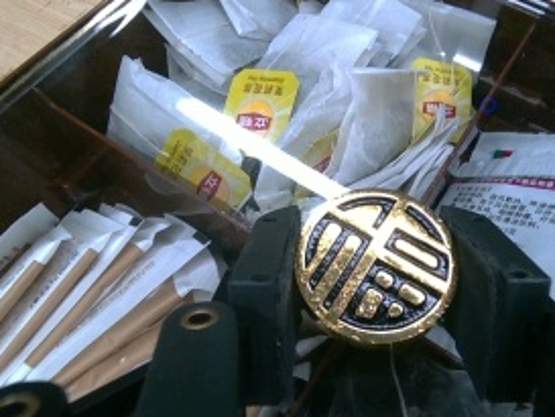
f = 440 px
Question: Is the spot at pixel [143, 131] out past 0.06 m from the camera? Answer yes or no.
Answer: Yes.

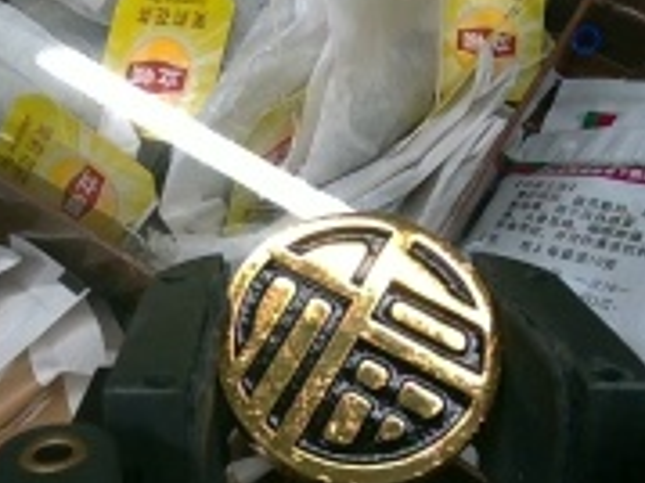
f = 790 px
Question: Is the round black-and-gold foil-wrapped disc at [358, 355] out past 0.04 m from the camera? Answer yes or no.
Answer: Yes.

